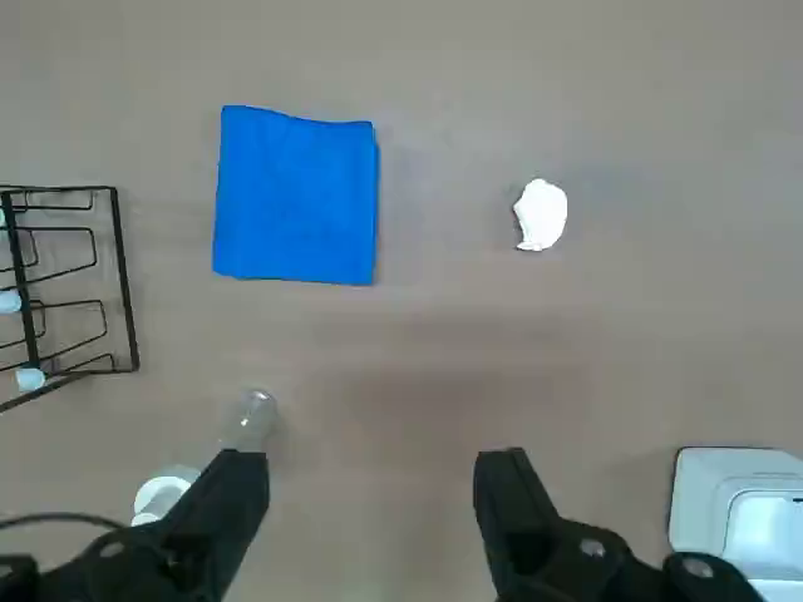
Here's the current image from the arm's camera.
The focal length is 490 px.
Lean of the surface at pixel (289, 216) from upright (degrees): 87
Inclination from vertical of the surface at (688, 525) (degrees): 1
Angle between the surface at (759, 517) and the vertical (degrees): 85
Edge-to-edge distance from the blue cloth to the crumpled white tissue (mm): 154
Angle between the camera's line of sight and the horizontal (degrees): 81
